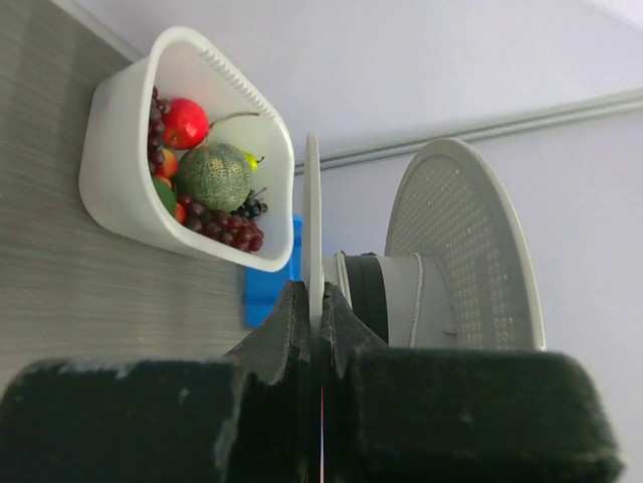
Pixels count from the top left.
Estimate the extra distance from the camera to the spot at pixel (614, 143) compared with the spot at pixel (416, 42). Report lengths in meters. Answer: Around 0.145 metres.
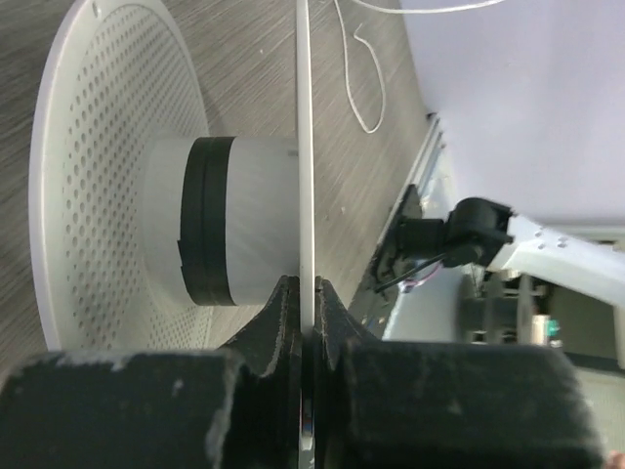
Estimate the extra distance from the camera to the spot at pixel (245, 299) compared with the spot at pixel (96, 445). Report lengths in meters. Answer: Around 0.141 metres.
